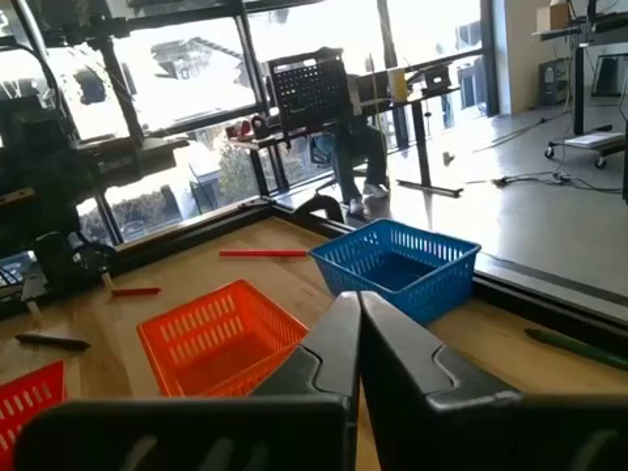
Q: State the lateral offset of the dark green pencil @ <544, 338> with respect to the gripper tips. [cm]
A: Maybe 17.1 centimetres right.
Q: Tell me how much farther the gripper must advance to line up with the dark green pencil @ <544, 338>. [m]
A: About 0.200 metres along the axis.
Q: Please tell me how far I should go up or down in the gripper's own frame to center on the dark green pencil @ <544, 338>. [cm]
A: Move the gripper 14.4 centimetres down.
